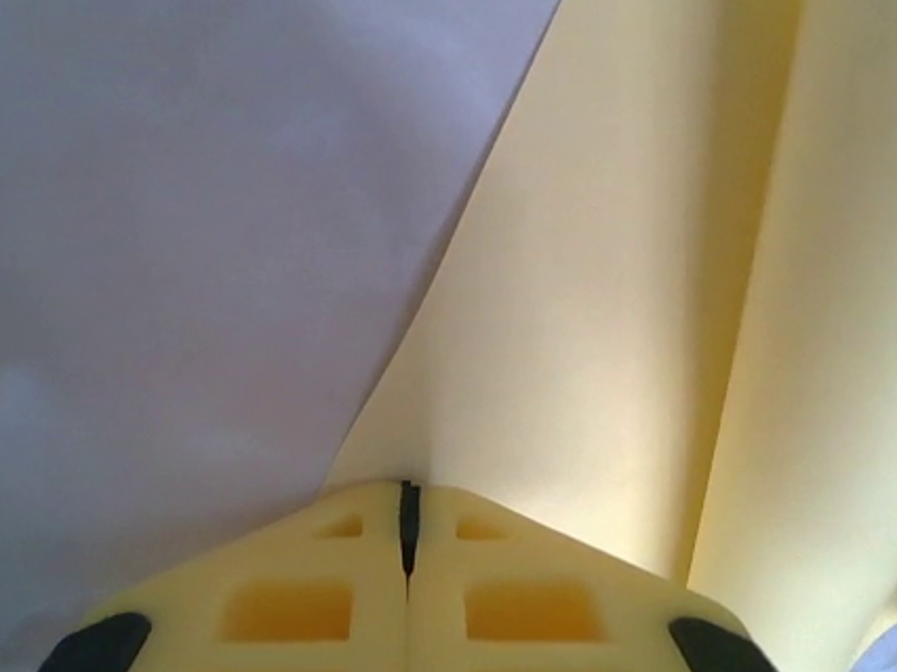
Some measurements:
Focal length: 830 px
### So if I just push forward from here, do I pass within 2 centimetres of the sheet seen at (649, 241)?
nope

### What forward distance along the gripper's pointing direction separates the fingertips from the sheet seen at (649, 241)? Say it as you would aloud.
one centimetre

